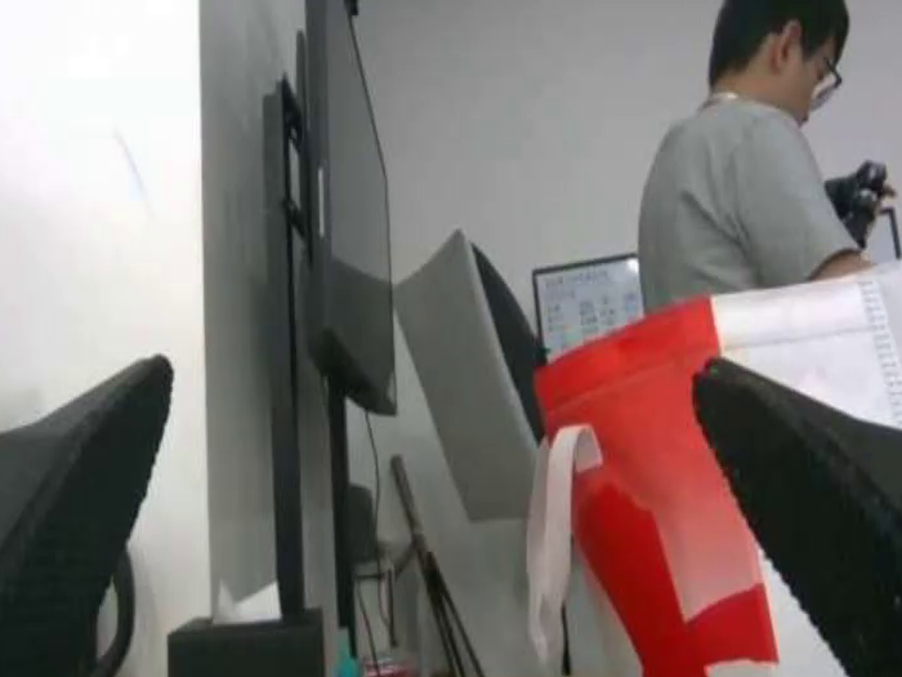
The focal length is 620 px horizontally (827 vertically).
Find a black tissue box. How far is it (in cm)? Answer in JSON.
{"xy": [255, 671], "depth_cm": 83.3}
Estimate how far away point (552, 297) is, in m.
2.319
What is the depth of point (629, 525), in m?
0.361
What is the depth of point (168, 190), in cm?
107.2
